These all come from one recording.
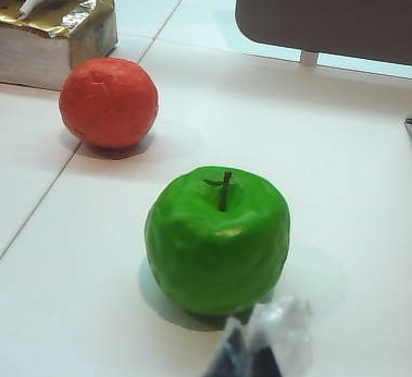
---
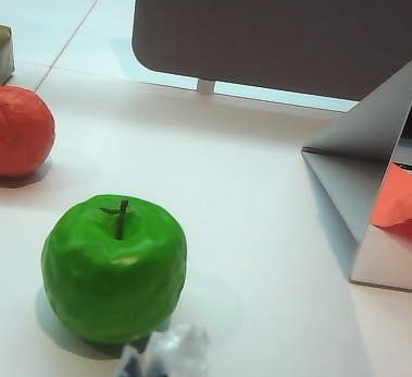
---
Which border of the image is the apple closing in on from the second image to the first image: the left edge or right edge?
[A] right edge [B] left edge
A
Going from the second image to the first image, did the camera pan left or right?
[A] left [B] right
A
